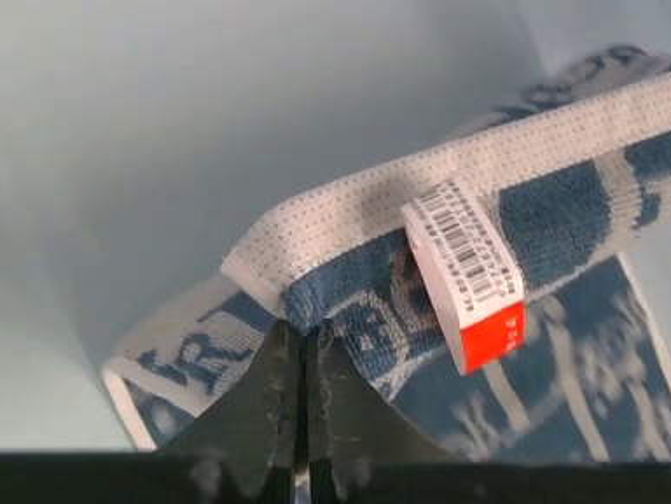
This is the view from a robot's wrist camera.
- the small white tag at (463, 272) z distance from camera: 14 cm
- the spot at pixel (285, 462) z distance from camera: 8 cm
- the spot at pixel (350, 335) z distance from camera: 15 cm
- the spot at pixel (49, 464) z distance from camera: 4 cm
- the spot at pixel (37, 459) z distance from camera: 4 cm
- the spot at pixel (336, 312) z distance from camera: 15 cm
